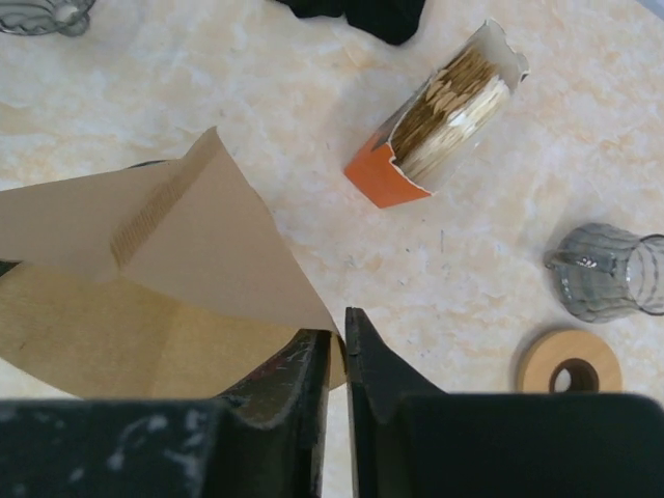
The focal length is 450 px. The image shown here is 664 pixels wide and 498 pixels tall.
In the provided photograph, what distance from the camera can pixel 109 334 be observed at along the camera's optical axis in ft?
0.493

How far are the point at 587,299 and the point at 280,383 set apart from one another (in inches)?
17.93

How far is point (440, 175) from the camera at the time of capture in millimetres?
345

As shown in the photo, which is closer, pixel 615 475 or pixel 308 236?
pixel 615 475

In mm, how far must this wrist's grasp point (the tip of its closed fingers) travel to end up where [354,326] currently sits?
26

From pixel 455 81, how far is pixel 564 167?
223 millimetres

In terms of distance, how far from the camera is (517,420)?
1.26 inches

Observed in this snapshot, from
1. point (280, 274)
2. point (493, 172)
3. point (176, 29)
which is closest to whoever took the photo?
point (280, 274)

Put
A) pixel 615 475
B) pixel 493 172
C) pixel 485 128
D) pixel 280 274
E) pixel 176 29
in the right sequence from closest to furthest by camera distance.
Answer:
pixel 615 475
pixel 280 274
pixel 485 128
pixel 176 29
pixel 493 172

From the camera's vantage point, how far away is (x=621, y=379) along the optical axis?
50.1 cm

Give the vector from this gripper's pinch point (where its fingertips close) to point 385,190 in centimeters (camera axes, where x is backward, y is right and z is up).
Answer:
(-24.5, 4.5, 7.3)

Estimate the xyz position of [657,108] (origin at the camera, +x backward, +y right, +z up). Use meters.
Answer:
(-0.519, 0.391, 0.169)

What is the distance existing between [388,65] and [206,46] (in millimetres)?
181

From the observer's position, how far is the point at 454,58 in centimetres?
35.2

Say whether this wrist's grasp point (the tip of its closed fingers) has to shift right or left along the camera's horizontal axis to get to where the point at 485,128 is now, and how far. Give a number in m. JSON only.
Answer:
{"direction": "right", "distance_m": 0.119}

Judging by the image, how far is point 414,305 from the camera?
0.462 metres

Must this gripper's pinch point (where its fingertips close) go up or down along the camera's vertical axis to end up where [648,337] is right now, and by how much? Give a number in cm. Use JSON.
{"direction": "down", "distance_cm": 8.3}

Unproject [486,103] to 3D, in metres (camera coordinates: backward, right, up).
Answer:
(-0.351, 0.123, 0.116)

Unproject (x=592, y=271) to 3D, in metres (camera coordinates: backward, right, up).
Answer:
(-0.425, 0.255, -0.022)

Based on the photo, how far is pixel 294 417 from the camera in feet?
0.212

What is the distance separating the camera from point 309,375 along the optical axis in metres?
0.090

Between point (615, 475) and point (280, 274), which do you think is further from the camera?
point (280, 274)

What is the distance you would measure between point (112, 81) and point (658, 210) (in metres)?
0.609

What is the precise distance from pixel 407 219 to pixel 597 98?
0.275m

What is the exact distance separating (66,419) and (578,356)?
52.4cm

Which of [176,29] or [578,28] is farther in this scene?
[578,28]

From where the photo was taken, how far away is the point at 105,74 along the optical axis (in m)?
0.418
